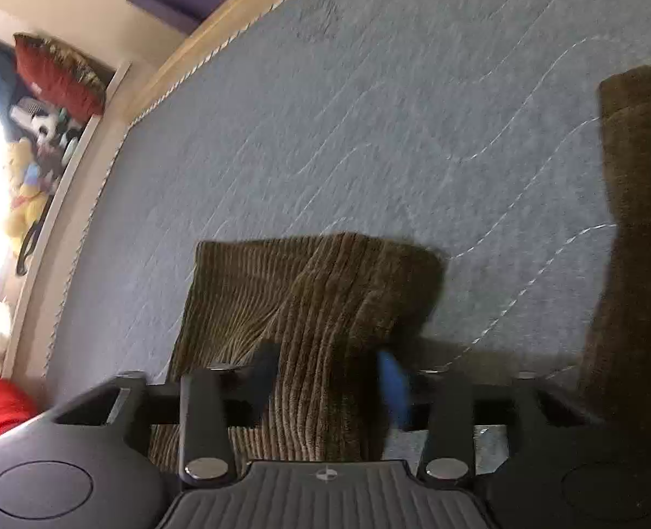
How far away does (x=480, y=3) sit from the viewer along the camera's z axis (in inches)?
9.70

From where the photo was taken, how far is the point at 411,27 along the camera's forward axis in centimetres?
29.5

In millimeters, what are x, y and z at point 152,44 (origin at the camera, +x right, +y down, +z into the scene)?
(-570, -722, 1131)

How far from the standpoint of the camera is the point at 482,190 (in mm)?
206

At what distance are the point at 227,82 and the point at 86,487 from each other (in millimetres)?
638

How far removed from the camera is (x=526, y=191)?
0.606 feet

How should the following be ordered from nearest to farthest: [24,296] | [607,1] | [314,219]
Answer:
1. [607,1]
2. [314,219]
3. [24,296]

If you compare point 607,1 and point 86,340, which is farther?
point 86,340

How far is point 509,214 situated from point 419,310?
2.61 inches

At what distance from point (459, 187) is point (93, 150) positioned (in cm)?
128.0

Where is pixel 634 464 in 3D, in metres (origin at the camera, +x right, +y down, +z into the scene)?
(0.054, 0.035, 0.050)

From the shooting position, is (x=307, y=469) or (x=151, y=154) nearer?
(x=307, y=469)

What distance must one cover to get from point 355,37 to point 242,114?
0.634 feet

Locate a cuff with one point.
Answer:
(316, 293)

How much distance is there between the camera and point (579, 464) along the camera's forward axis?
54 mm

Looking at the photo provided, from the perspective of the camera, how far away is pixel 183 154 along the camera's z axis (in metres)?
0.615

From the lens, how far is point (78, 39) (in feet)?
3.316

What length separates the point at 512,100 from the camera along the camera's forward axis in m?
0.205
